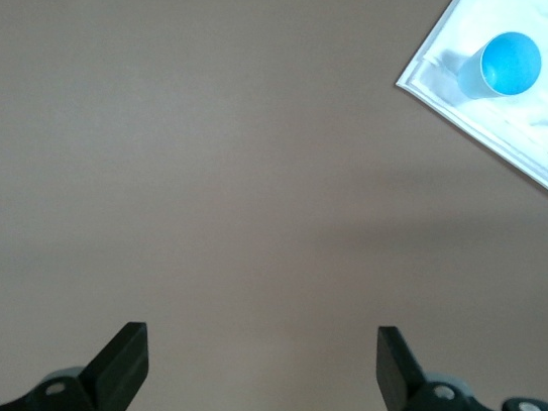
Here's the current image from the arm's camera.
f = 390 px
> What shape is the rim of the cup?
Round
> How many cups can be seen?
There is one cup.
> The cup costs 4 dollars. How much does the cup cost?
4 dollars
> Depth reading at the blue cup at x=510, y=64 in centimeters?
50.4 centimetres
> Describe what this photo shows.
A mostly bare, beige-grey surface fills the view. In the upper right corner, a cup with a blue inside sits on a white tray-like object that is partly cut off. Two black gripper fingers show at the bottom edge.
